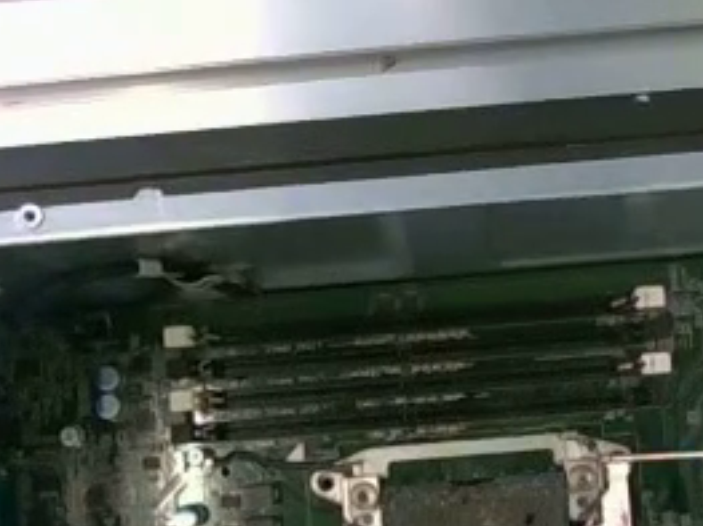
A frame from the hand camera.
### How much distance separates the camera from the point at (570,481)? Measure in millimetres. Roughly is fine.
Around 325 millimeters

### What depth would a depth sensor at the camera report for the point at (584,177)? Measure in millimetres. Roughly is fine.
Around 197 millimeters

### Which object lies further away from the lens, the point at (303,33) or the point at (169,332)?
The point at (303,33)

